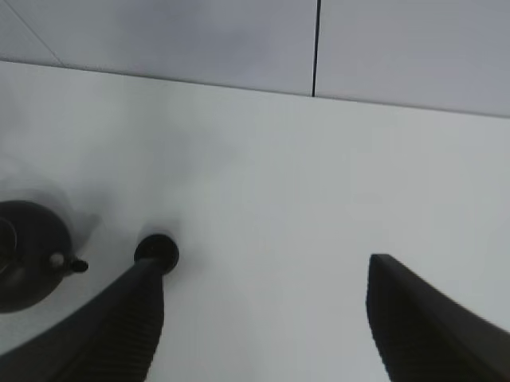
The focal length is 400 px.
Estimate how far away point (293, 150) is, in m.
0.541
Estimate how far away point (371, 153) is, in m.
0.534
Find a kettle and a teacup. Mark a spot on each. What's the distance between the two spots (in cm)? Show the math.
Kettle: at (24, 258), depth: about 42.1 cm
Teacup: at (157, 249), depth: about 48.1 cm
Offset across the image: about 12.4 cm
Depth offset = 48.1 - 42.1 = 6.0 cm
Straight-line distance = sqrt(offset across the image^2 + depth offset^2) = sqrt(12.4^2 + 6.0^2) = 13.8 cm
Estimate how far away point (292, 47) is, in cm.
46.1
